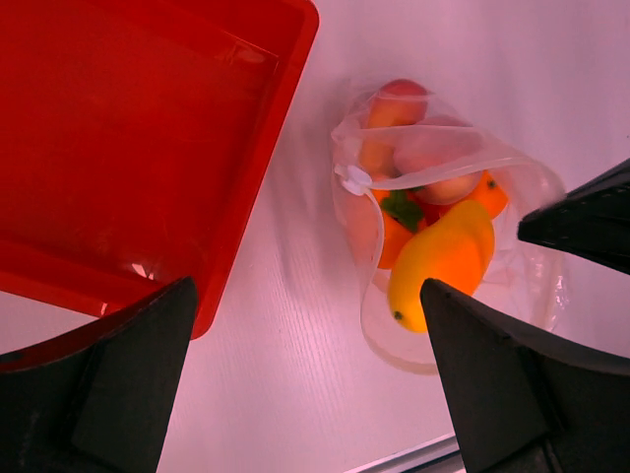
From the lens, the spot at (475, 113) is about 45.1 cm away.
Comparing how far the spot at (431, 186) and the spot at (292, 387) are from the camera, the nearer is the spot at (431, 186).
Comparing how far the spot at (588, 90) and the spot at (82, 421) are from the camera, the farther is the spot at (588, 90).
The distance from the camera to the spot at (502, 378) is 8.9 cm.
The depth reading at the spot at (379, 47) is 42.3 cm.
